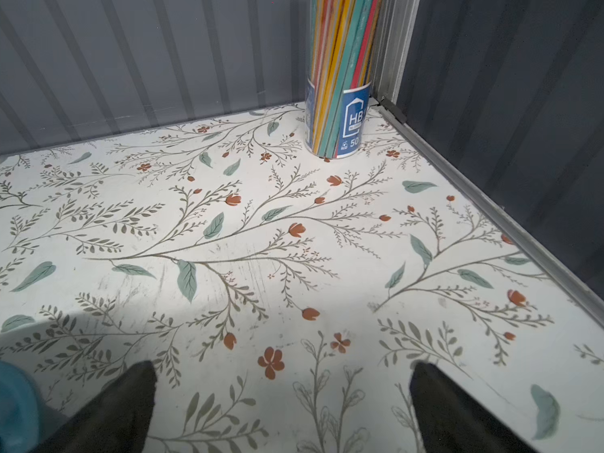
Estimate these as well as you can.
Estimate the real-world distance between the point at (139, 323) and the point at (131, 255). (Unit: centimeters) Roughly is fine. Answer in JSON. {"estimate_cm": 6}
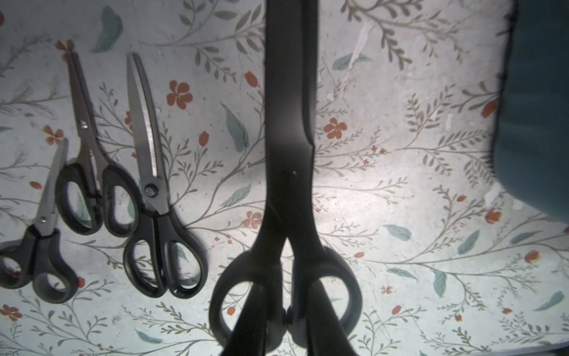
Estimate the real-world distance between the point at (152, 103) and the point at (356, 181). (Unit: centimeters) Roughly is fine. Answer in JSON. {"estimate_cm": 15}
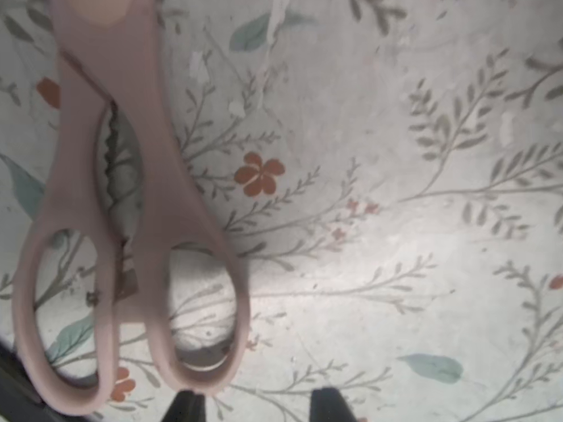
Estimate the real-world distance between the point at (5, 93) and the point at (534, 73). (Unit: centimeters) Roughly is fine. Answer in JSON. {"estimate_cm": 15}
